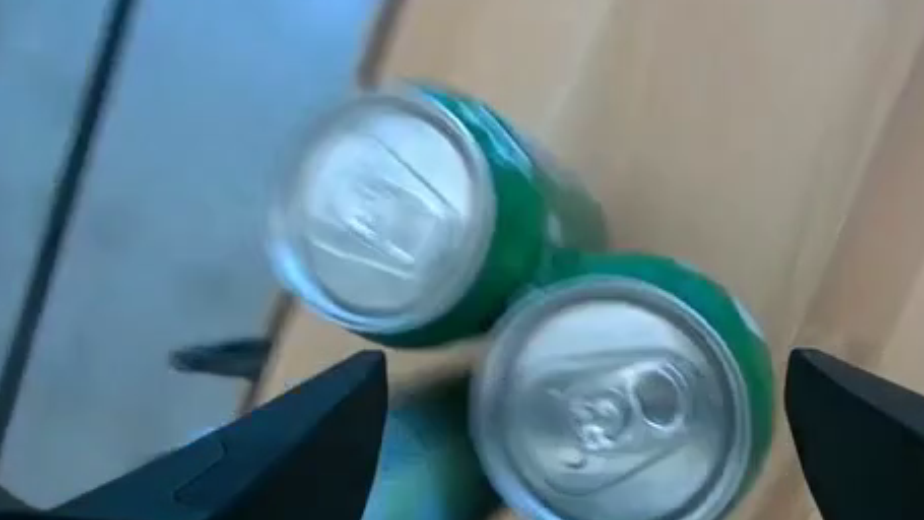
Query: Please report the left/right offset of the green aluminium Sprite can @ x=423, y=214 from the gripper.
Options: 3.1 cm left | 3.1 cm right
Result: 3.1 cm left
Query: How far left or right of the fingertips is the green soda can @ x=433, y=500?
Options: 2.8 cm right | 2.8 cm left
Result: 2.8 cm left
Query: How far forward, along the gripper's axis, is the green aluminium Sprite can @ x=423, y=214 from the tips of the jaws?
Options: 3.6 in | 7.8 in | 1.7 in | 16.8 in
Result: 1.7 in
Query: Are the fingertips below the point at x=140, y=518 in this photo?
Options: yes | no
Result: no
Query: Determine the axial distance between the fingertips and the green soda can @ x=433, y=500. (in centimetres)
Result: 1.5 cm
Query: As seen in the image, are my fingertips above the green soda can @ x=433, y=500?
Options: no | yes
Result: yes
